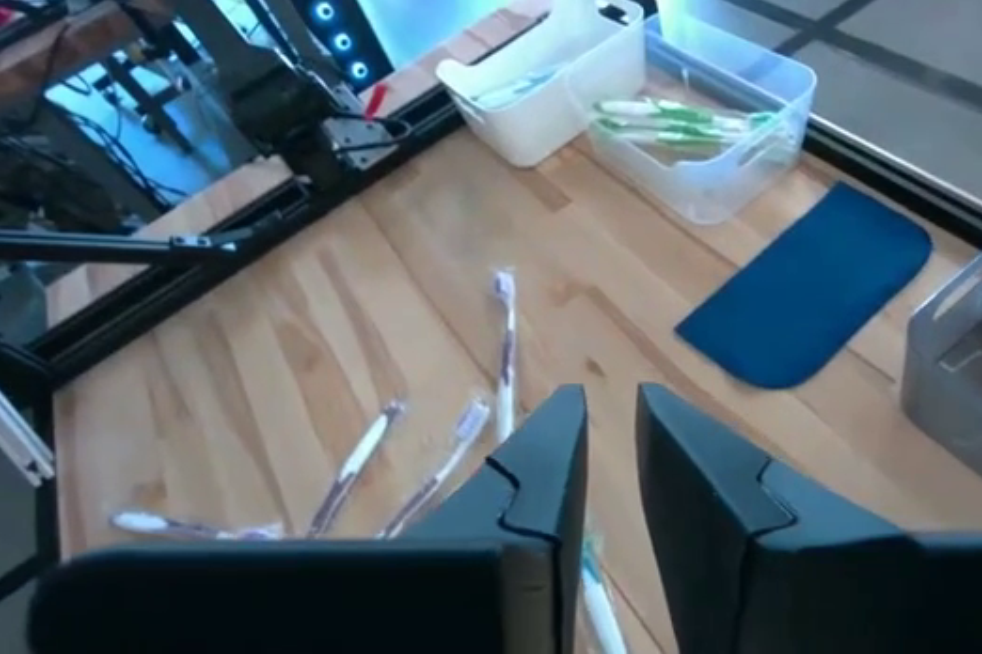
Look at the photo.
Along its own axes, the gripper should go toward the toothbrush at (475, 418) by 8.0 centimetres to the left and 18.9 centimetres down.
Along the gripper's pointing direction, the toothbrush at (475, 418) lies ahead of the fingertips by 31.8 centimetres.
